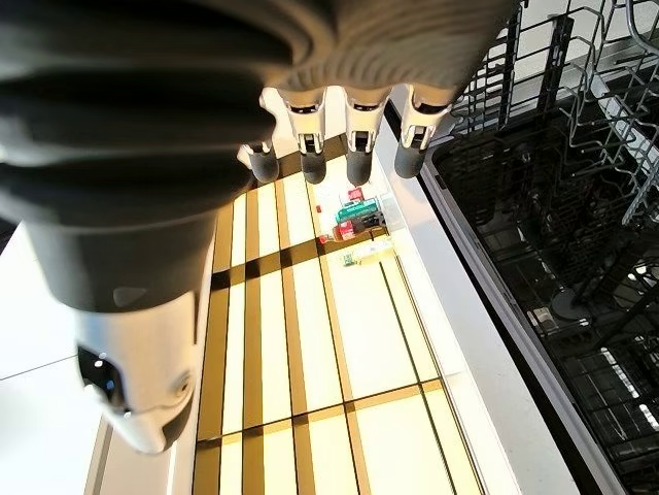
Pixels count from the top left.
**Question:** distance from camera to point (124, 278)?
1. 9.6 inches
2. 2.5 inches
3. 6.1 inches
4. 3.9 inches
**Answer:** 2

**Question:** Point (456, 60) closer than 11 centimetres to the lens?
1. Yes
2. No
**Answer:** 1

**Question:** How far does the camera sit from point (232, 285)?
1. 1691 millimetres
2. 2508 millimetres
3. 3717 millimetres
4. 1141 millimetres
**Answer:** 4

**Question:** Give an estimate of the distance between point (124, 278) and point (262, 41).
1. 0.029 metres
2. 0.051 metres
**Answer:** 2

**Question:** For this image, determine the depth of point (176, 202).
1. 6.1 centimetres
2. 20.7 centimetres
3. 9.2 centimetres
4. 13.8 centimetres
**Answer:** 1

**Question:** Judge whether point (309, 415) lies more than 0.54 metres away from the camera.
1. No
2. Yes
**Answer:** 2

